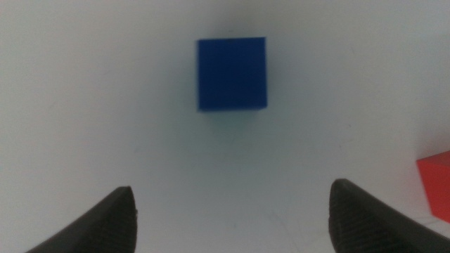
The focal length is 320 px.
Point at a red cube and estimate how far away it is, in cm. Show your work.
Position in the image: (433, 165)
Endpoints: (433, 155), (433, 214)
Span in pixels = 214 - 155 = 59 px
Actual span ~ 5.2 cm
Depth = focal length * actual span / span in pixels = 320 * 5.2 / 59 = 28.2 cm
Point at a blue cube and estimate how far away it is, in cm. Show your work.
Position in the image: (232, 57)
Endpoints: (230, 38), (233, 109)
Span in pixels = sqrt((233 - 230)**2 + (109 - 38)**2) = 71 px
Actual span ~ 5.2 cm
Depth = focal length * actual span / span in pixels = 320 * 5.2 / 71 = 23.4 cm
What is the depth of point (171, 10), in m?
0.285
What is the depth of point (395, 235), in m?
0.079
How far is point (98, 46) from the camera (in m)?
0.282
